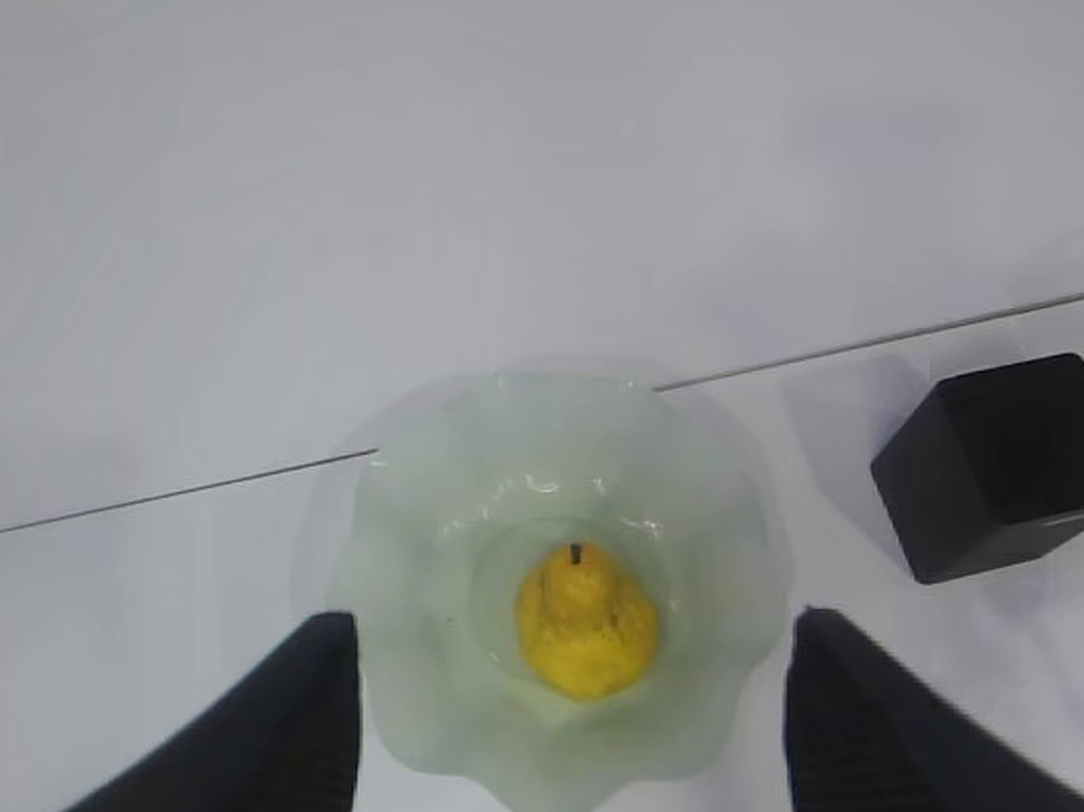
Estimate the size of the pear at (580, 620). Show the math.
Real size ≈ 7.2 cm
Edges: (531, 571), (639, 679)
Size in pixels = √((639 - 531)² + (679 - 571)²) = 153 px
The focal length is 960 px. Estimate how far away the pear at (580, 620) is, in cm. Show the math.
Depth = focal length · real size / size in pixels = 960 · 7.2 / 153 = 45.2 cm
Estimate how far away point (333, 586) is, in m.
0.461
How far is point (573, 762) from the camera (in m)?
0.449
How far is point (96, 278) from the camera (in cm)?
59.5
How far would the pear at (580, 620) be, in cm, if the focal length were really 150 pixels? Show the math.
Depth = focal length · real size / size in pixels = 150 · 7.2 / 153 = 7.1 cm
